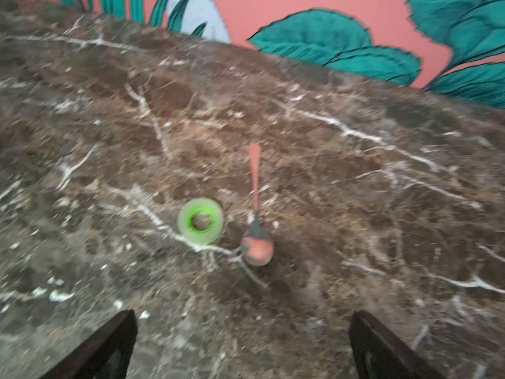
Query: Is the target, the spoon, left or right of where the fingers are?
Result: right
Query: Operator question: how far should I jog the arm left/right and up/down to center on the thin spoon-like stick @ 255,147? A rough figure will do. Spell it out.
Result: right by twenty-four millimetres and up by ten millimetres
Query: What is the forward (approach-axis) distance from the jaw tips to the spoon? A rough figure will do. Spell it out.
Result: one hundred twenty-five millimetres
